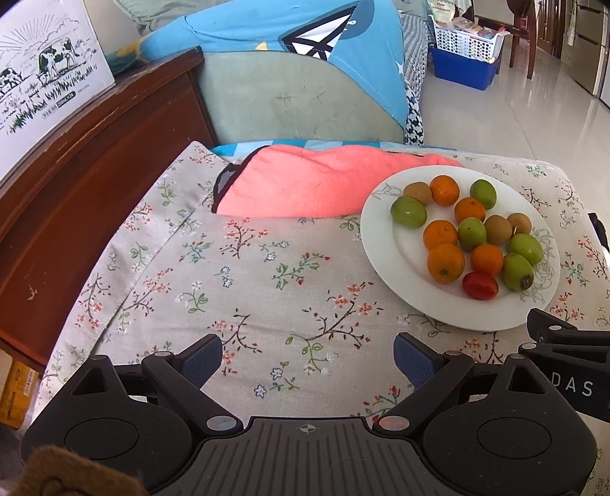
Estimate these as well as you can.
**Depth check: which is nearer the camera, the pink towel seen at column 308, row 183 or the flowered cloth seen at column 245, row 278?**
The flowered cloth.

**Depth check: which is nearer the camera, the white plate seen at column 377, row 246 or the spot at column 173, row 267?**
The white plate seen at column 377, row 246.

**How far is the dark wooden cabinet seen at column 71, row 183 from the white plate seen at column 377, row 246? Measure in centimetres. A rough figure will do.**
32 centimetres.

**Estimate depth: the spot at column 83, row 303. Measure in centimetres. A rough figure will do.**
25 centimetres.

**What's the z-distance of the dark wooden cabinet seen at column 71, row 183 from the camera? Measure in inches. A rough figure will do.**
10 inches.

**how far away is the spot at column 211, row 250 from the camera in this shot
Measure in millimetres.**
303 millimetres.

